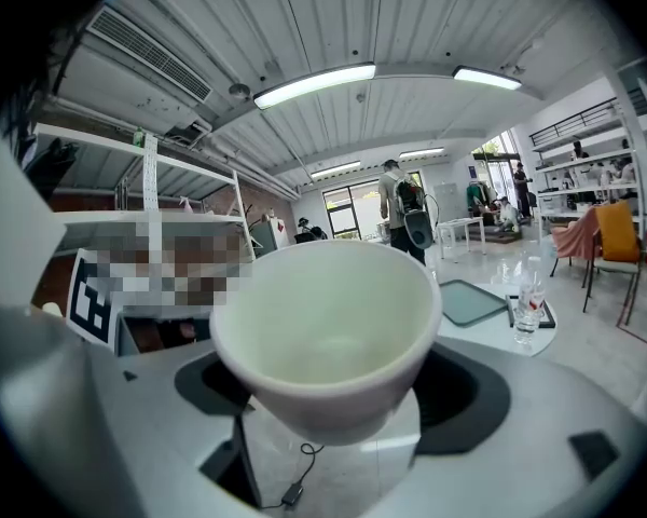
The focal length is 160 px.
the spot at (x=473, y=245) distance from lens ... 317 centimeters
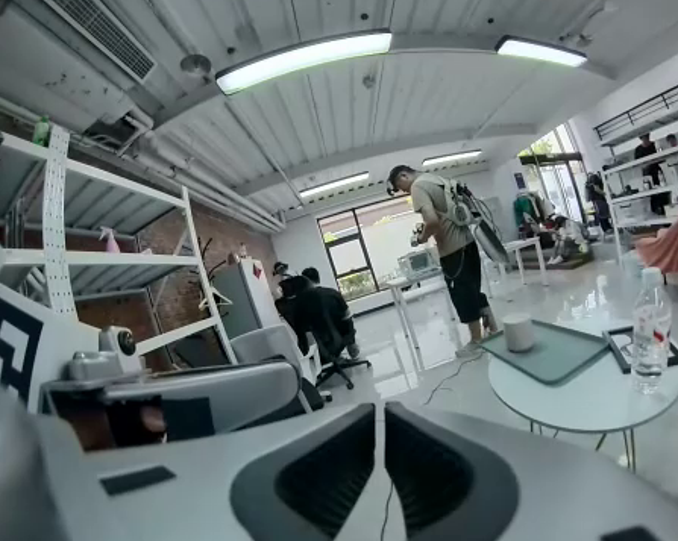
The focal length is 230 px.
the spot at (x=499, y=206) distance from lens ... 424 centimeters
